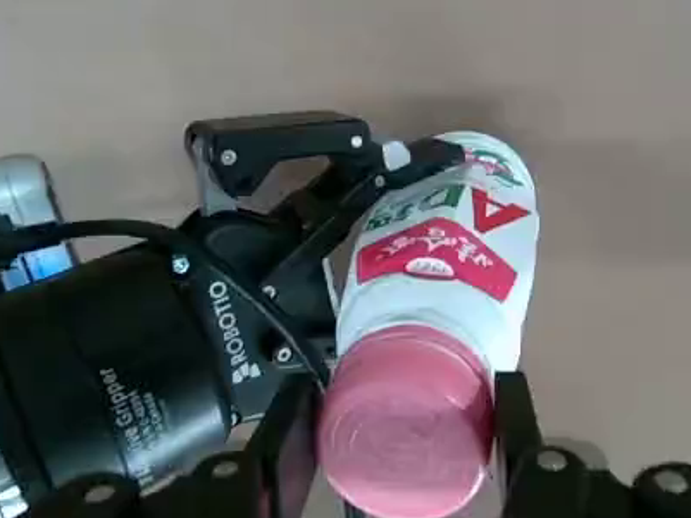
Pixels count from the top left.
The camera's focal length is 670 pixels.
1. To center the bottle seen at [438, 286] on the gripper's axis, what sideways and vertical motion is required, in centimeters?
0.6 cm right, then 2.0 cm up
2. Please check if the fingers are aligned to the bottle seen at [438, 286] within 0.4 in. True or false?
False
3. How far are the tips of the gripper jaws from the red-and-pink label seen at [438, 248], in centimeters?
~4.6 cm
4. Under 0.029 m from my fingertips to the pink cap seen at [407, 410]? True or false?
True
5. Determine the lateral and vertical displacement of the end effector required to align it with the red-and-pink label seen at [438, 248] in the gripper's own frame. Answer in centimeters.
0.6 cm right, then 2.7 cm up
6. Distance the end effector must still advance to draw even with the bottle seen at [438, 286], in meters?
~0.022 m
